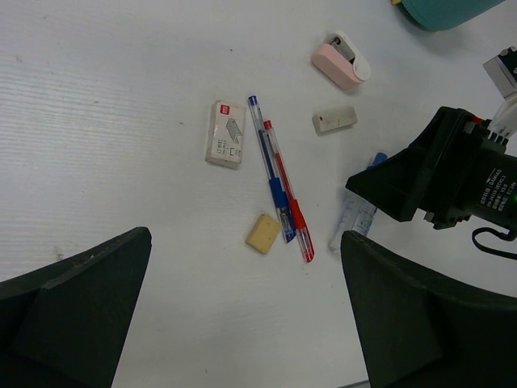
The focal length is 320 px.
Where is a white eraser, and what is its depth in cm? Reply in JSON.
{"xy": [229, 116], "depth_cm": 28.8}
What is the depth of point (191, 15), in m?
0.297
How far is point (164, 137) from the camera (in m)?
0.276
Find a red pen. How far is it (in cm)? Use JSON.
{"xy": [302, 230], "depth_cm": 32.3}
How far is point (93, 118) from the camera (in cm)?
25.3
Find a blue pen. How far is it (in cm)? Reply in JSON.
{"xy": [279, 194], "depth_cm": 31.4}
